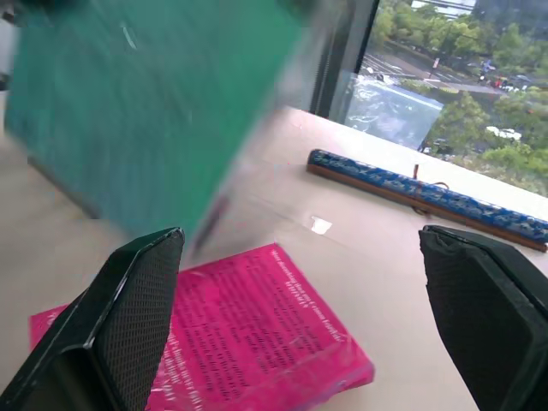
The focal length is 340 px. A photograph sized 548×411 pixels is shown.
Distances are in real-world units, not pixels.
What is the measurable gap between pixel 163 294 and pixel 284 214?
1.219 ft

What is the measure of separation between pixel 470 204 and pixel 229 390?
0.421 m

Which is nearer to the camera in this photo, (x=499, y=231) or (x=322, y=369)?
(x=322, y=369)

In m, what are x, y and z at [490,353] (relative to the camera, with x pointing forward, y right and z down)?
(0.067, 0.045, 0.030)

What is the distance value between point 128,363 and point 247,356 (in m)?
0.211

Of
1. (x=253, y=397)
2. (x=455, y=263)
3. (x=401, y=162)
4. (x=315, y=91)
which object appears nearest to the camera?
(x=455, y=263)

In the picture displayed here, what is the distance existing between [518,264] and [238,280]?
0.271 metres

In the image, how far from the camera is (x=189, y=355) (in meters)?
0.252

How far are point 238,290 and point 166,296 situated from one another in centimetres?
23.0

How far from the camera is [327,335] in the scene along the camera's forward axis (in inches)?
11.22

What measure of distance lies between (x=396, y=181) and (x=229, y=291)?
1.059ft

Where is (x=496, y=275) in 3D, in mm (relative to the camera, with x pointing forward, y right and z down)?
(68, 46, 14)

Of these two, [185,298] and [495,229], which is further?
[495,229]

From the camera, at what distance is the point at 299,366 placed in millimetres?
258

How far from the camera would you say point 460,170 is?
2.090ft

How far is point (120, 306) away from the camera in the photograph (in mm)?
64

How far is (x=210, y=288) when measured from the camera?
308 millimetres

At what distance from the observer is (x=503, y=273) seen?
0.069m

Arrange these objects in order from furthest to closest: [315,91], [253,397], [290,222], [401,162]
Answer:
[315,91] > [401,162] > [290,222] > [253,397]

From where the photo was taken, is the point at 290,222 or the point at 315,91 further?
the point at 315,91

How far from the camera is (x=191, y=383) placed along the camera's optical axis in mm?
235

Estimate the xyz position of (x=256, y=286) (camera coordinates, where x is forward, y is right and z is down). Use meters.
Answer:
(0.319, -0.012, 0.076)

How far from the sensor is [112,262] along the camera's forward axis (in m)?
0.074
